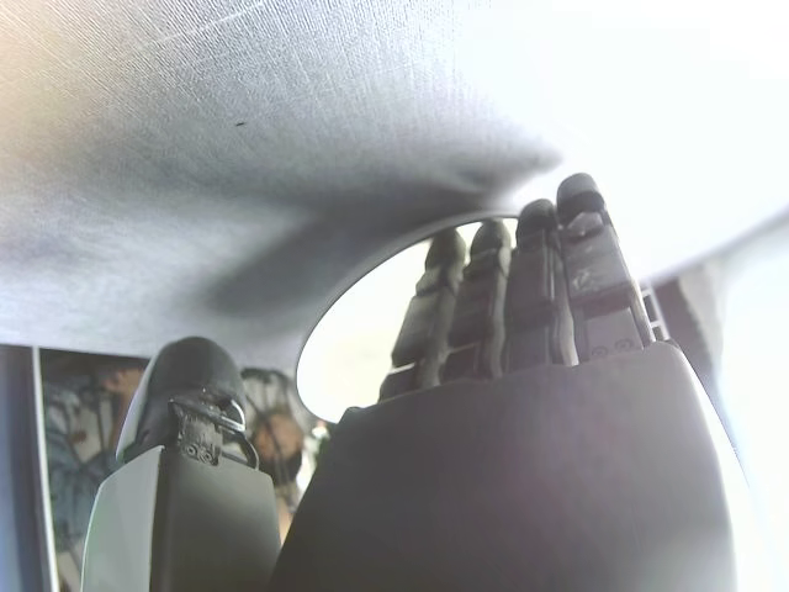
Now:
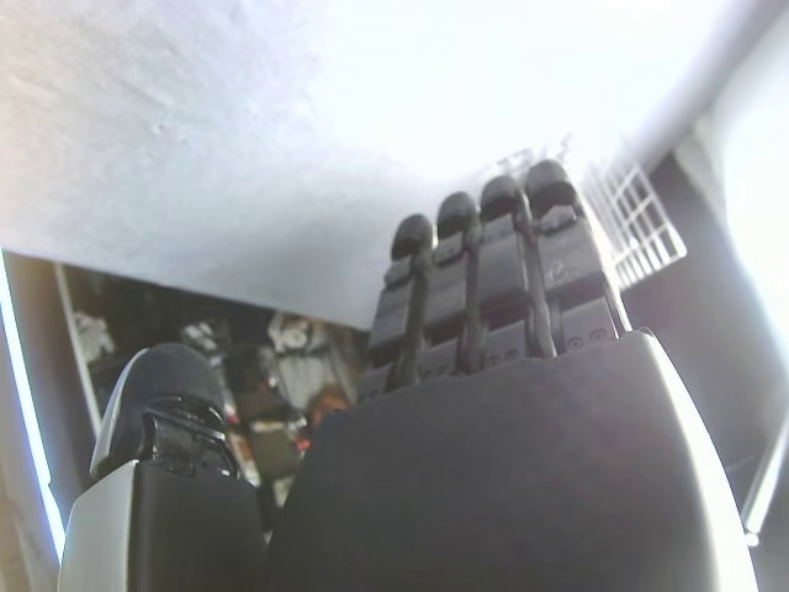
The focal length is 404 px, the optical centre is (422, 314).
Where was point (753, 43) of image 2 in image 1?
[783, 221]
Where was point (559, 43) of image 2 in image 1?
[626, 219]
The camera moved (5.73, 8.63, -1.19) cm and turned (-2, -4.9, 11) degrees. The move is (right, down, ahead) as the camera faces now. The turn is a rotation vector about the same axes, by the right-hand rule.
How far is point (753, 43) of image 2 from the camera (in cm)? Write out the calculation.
Match in image 1: (783, 221)
Lens distortion: too large to triangulate
Depth by eye ≈ 40.4 cm
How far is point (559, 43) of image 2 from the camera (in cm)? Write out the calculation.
Match in image 1: (626, 219)
Lens distortion: small
With the camera's turn undone = (626, 219) rotated by (2, 4.9, -11) degrees = (649, 156)
Parallax in y = 156 - 43 = 113 px
Pixels from centre = 156 - 314 = -158 px
Depth = (focal length · move down - pixels from centre · move ahead) / parallax = (404 · 8.63 - (-158) · (-1.19)) / 113 = (3486.52 - 188.02) / 113 = 3298.5 / 113 = 29.2 cm
